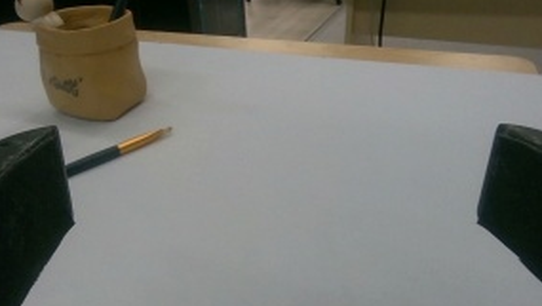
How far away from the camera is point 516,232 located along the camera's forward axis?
72 mm

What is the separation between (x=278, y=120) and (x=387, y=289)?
6.57 inches

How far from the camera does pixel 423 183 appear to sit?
24.5 cm

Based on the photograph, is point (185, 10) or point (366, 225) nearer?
point (366, 225)

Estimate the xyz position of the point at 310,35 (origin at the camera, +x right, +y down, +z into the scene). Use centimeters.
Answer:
(25.3, -76.2, 268.4)

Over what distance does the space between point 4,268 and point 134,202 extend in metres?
0.183

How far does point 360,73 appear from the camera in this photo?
391 millimetres

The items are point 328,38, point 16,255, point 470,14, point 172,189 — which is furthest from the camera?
point 328,38

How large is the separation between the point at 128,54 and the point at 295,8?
3.136m

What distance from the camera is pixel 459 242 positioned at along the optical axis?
0.674ft

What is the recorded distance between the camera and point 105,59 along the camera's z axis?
12.10 inches

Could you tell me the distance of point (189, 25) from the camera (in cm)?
167.0

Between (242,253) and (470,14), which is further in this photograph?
(470,14)

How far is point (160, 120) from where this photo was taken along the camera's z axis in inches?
13.01

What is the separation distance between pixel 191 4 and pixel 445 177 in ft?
5.149

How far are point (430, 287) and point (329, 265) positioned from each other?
4.4cm

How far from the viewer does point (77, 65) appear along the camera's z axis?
0.303 metres

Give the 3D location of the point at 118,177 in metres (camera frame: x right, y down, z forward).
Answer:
(-0.100, 0.016, 0.266)

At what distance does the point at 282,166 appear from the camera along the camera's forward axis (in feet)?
0.878

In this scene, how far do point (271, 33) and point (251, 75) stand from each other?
246.3 cm

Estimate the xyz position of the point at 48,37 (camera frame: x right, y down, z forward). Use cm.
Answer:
(-16.7, -8.7, 29.8)

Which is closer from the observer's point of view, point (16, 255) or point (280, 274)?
point (16, 255)

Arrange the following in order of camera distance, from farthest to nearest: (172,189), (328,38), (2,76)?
1. (328,38)
2. (2,76)
3. (172,189)
